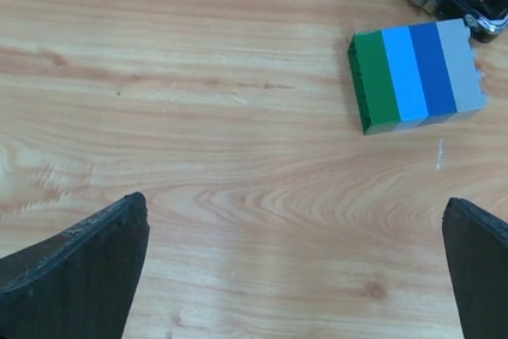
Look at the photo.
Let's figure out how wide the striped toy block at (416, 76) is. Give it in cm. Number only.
8.1
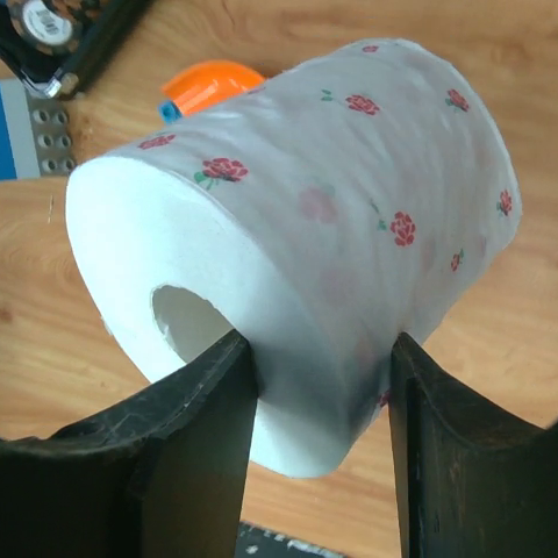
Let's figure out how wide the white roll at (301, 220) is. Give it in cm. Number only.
9.0
